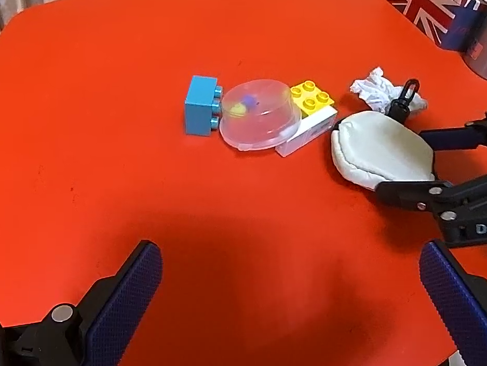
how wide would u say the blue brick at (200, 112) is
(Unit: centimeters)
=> about 2.6cm
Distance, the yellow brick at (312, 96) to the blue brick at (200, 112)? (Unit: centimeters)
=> about 9.2cm
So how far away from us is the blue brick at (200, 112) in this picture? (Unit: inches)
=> about 8.4in
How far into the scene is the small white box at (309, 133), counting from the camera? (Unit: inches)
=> about 9.3in
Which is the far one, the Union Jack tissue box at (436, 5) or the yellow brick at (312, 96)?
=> the Union Jack tissue box
